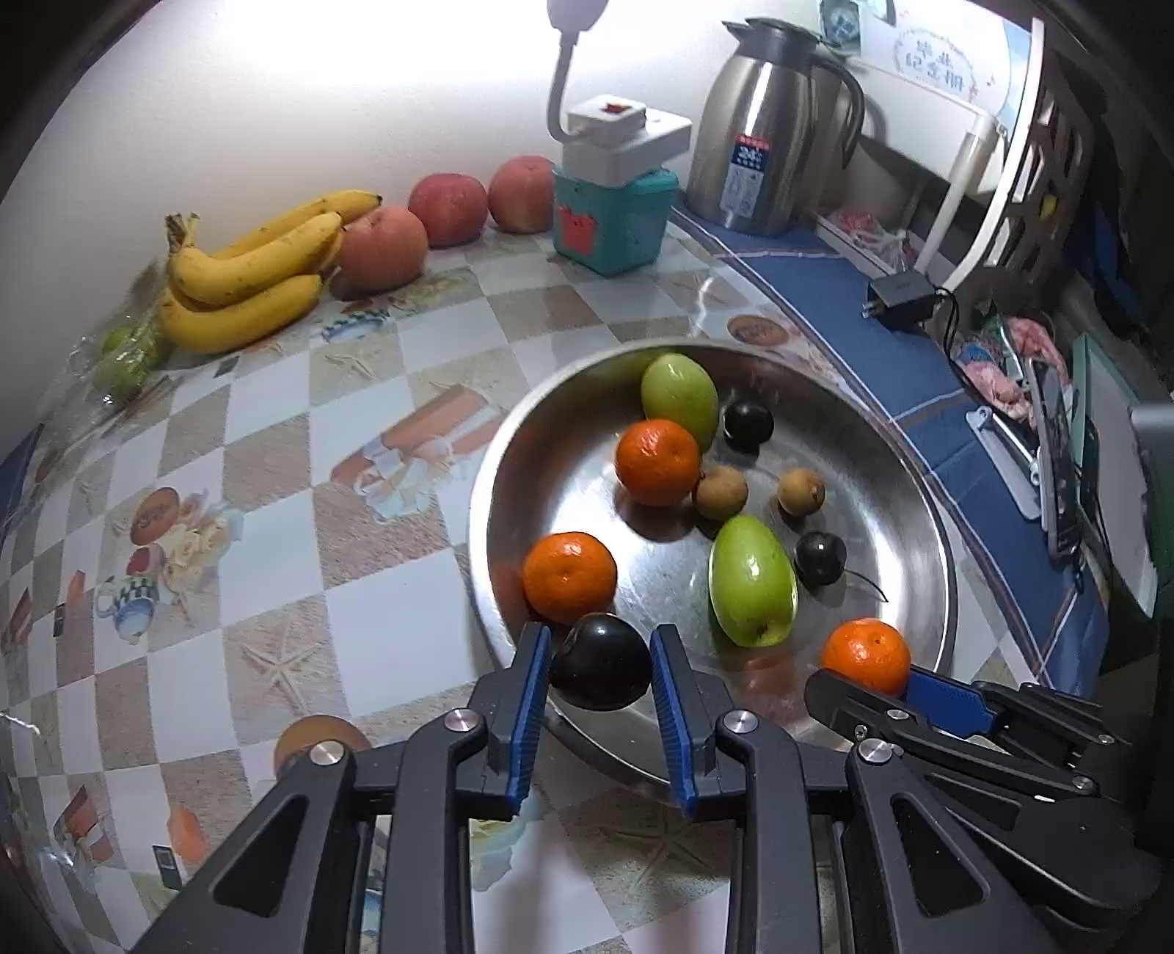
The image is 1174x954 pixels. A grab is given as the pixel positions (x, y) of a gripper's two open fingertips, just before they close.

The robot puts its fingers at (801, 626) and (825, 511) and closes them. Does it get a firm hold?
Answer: No

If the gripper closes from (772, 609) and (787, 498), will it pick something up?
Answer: No

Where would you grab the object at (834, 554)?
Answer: [[782, 542], [845, 580]]

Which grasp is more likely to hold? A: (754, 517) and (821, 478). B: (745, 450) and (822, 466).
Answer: A

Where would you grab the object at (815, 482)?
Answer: [[750, 493], [834, 512]]

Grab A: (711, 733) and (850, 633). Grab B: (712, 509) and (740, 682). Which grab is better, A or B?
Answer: B

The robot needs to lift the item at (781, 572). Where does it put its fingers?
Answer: [[720, 510], [752, 679]]

